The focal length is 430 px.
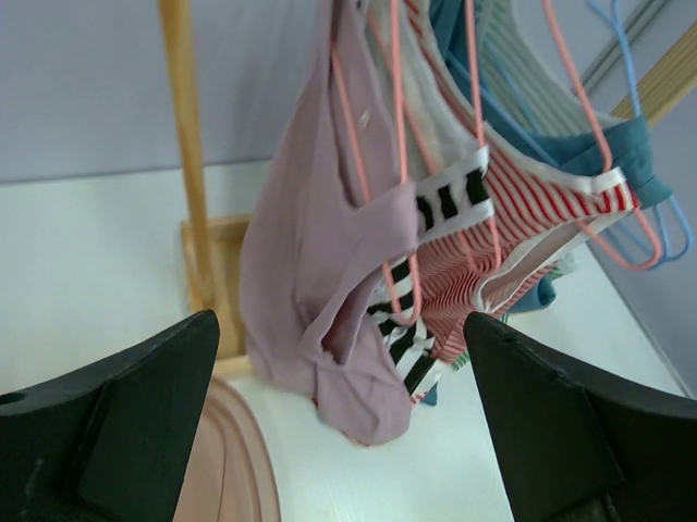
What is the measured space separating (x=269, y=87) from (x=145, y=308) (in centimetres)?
37.6

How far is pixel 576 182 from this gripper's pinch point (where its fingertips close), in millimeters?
268

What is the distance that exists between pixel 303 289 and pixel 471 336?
387mm

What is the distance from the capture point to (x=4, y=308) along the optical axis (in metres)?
0.557

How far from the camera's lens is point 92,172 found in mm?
678

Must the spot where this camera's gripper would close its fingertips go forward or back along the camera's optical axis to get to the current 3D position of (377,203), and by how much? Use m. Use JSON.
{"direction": "forward", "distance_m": 0.141}

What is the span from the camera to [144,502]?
9.4 cm

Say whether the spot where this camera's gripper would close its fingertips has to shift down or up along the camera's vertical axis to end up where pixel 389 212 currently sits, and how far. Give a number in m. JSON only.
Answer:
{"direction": "up", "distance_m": 0.054}

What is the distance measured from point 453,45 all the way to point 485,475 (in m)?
0.554

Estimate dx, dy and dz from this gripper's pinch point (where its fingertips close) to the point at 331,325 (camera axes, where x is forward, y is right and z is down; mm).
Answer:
(265, -16, 40)

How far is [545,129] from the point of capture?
1.345ft

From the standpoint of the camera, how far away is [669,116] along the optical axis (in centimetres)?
75.7

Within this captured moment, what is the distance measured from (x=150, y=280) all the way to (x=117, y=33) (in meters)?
0.323

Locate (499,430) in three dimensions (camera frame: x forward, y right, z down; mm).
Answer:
(119, 42, 46)

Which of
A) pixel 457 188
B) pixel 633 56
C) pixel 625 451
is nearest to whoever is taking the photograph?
pixel 625 451

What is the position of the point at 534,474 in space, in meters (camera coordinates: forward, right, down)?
(0.096, 0.042, 0.048)

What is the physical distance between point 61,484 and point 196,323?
0.062 m

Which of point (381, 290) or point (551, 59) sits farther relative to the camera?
point (551, 59)

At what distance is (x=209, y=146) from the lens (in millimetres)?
713

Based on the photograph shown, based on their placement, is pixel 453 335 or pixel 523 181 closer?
pixel 523 181

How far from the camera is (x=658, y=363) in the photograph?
75.8cm

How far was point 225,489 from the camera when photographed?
0.459 metres

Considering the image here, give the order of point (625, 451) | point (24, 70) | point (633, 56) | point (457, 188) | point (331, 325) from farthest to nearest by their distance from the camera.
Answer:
point (633, 56) → point (24, 70) → point (331, 325) → point (457, 188) → point (625, 451)

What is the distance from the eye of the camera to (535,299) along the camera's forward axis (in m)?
0.456

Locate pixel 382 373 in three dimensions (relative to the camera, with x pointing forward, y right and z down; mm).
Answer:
(562, 43, 144)

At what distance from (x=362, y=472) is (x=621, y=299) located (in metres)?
0.606

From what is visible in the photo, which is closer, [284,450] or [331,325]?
[331,325]
